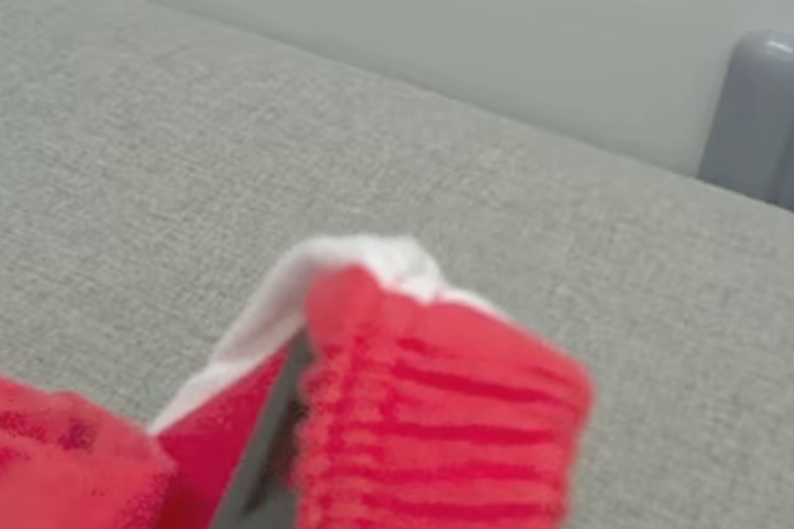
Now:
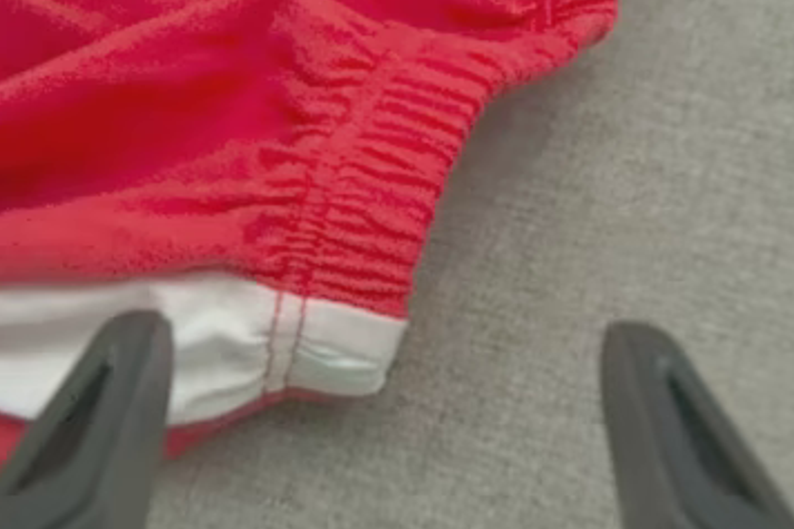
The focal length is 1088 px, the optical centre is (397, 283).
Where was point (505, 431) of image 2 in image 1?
out of view
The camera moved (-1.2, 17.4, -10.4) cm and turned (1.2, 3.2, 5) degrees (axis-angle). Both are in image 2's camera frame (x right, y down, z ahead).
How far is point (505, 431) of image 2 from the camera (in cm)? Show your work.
Match in image 1: out of view, so can't triangulate
Depth: about 16.6 cm
